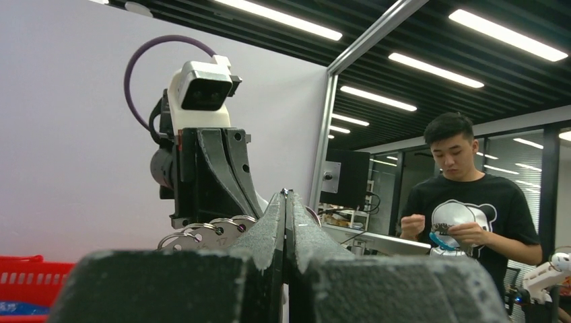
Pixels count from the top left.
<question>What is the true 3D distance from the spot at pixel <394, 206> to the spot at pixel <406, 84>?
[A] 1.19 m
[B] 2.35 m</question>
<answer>B</answer>
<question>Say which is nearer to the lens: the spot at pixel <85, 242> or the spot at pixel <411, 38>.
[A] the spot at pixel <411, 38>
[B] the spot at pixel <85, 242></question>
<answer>B</answer>
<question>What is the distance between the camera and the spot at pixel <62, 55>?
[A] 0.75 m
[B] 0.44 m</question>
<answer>A</answer>
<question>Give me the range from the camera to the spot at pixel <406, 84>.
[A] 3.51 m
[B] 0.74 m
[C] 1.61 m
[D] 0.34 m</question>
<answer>A</answer>
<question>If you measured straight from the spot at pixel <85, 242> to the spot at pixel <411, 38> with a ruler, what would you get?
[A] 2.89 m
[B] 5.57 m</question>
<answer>A</answer>
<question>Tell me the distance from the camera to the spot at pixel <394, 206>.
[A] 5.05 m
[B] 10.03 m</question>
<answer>A</answer>
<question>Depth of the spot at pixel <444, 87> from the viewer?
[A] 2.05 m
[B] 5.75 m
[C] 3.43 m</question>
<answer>C</answer>
